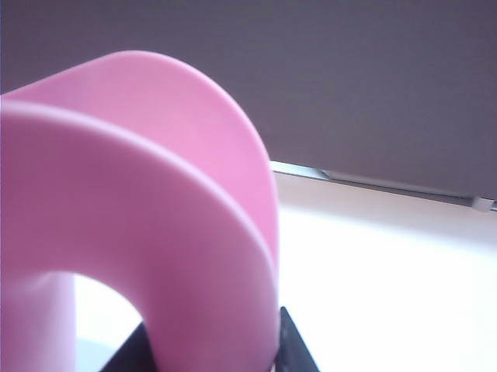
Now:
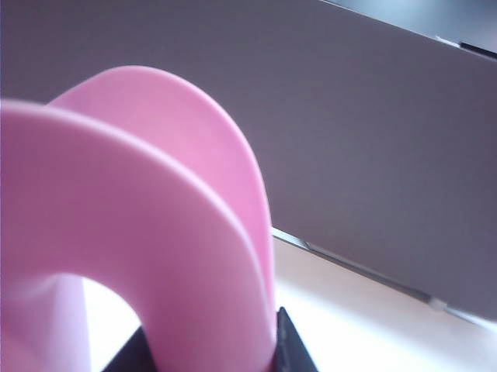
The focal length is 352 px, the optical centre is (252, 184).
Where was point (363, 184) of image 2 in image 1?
[371, 85]
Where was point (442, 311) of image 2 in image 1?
[489, 212]
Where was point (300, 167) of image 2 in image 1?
[299, 84]
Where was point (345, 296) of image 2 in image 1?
[376, 213]
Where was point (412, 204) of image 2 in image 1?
[430, 95]
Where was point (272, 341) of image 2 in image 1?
moved
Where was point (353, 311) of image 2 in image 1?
[388, 224]
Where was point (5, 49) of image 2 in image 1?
out of view
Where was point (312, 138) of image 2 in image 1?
[304, 47]
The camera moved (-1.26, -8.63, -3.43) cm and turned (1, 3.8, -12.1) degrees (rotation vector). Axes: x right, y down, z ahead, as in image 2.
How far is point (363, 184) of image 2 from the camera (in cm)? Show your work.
Same point in image 1: (371, 85)
Lens distortion: small
With the camera's turn undone = (371, 85) rotated by (-1, -3.8, 12.1) degrees = (362, 118)
Disparity in y = 118 - 184 = -66 px
Pixels from centre = 118 - 184 = -66 px
Depth = (focal length × move down - pixels from centre × move ahead) / disparity = (352 × (-8.63) - (-66) × (-3.43)) / (-66) = (-3037.76 - 226.38) / (-66) = -3264.14 / (-66) = 49.5 cm
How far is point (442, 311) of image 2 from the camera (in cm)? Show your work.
Same point in image 1: (489, 212)
Lens distortion: small
With the camera's turn undone = (489, 212) rotated by (-1, -3.8, 12.1) degrees = (446, 262)
Disparity in y = 262 - 311 = -49 px
Pixels from centre = 262 - 184 = 78 px
Depth = (focal length × move down - pixels from centre × move ahead) / disparity = (352 × (-8.63) - 78 × (-3.43)) / (-49) = (-3037.76 - (-267.54)) / (-49) = -2770.22 / (-49) = 56.5 cm
